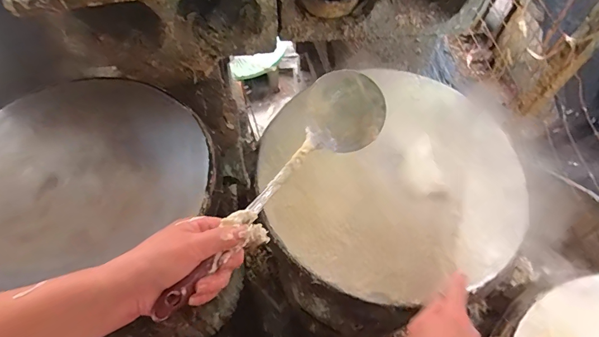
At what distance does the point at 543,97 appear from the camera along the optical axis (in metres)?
0.921

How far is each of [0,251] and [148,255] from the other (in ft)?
0.933

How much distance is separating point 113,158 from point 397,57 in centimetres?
56.7

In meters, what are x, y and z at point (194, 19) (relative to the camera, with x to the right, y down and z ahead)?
(-0.193, -0.273, 0.719)

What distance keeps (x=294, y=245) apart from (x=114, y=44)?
0.493m

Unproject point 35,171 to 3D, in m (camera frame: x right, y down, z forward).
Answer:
(-0.363, 0.004, 0.540)

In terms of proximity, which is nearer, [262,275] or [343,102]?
[343,102]

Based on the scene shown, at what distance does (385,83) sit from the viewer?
2.081 feet

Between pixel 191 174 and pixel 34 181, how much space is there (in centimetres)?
20.9

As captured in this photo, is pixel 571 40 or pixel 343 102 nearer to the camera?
pixel 343 102

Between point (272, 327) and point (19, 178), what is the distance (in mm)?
891

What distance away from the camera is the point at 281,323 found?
1.223m

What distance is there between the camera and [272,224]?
519mm

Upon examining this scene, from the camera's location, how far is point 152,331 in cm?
61.9

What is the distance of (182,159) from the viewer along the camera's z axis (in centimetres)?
56.1

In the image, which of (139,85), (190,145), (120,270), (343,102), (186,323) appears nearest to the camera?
(120,270)

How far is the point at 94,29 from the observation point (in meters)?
0.653

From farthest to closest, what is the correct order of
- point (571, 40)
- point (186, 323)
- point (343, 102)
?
point (571, 40) > point (186, 323) > point (343, 102)

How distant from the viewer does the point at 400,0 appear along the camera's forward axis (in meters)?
0.787

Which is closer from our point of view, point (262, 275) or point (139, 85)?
point (139, 85)

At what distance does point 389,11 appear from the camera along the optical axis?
28.53 inches

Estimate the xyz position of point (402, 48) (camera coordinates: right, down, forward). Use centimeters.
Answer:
(20.6, -24.2, 79.0)

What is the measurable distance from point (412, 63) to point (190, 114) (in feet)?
1.596
